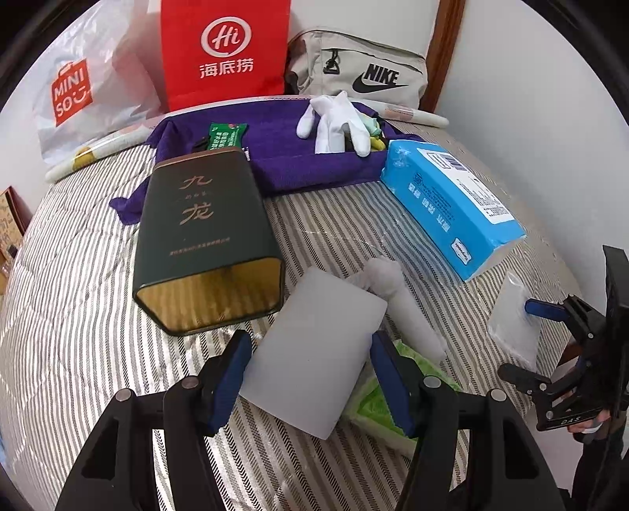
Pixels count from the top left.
(1) What distance is the spot at (141, 303) from the camera at, in cm?
Solution: 10.0
(2) What distance is the spot at (223, 217) from the camera at, in cm?
Solution: 11.8
(3) What distance is the spot at (360, 165) from the camera at, in cm?
Solution: 23.3
(4) What distance is the spot at (480, 409) from the camera at, in cm?
Solution: 5.9
(5) What distance is the spot at (305, 106) from the camera at, in cm?
Solution: 33.3
(6) What distance is the spot at (384, 223) from the camera at, in cm?
Solution: 22.7
